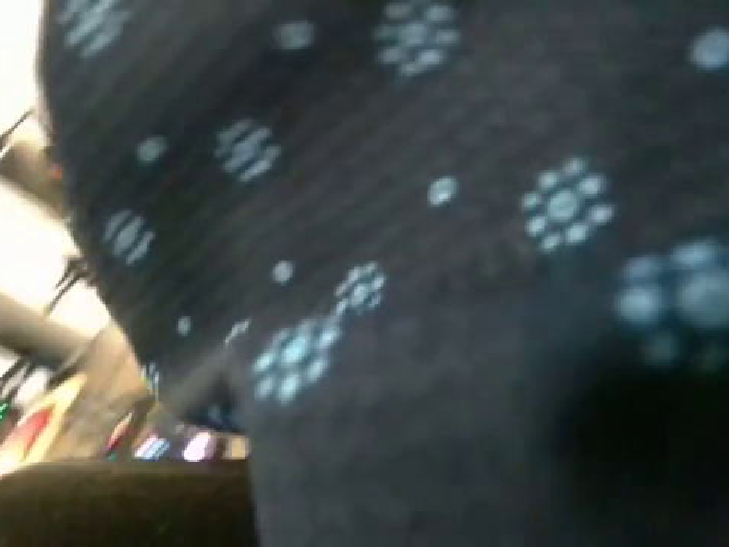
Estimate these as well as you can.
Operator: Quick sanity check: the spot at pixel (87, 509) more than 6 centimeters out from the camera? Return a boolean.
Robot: false
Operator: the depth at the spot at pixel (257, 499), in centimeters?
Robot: Looks like 3.6 centimeters.
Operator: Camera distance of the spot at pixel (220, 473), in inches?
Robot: I'd say 1.3 inches.
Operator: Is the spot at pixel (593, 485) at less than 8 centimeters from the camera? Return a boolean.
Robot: true
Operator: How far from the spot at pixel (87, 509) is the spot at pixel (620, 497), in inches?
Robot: They're about 1.5 inches apart.
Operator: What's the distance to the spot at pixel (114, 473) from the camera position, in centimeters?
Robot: Estimated at 3.4 centimeters.
